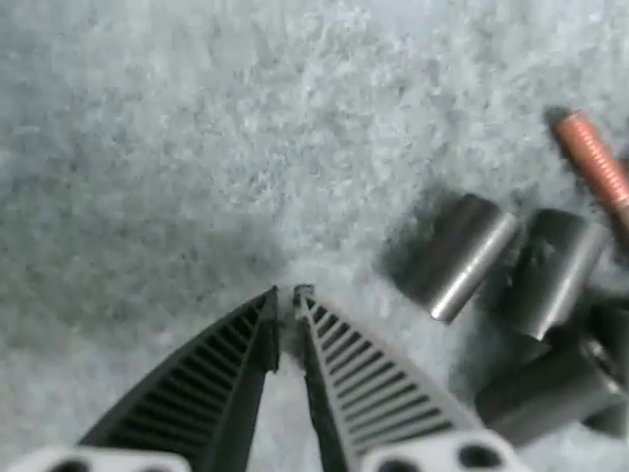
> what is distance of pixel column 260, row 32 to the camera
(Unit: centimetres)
about 15.7 cm
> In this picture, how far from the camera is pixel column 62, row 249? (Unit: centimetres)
about 15.8 cm
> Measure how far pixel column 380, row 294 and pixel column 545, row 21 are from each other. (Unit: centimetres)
about 9.5 cm
